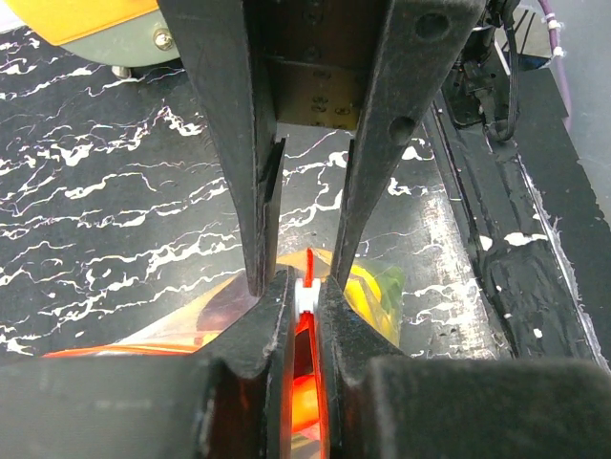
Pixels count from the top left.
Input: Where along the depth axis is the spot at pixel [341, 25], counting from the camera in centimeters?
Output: The spot at pixel [341, 25] sits about 11.8 cm away.
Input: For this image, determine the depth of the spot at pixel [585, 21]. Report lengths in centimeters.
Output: About 45.4 cm from the camera.
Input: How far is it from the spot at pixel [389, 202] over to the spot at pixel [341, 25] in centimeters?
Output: That's roughly 32.1 cm.
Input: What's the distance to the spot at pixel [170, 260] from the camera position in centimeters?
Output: Roughly 45.0 cm.
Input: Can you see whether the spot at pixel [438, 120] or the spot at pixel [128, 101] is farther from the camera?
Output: My answer is the spot at pixel [128, 101].
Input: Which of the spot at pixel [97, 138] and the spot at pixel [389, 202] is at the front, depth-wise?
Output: Looks like the spot at pixel [389, 202].
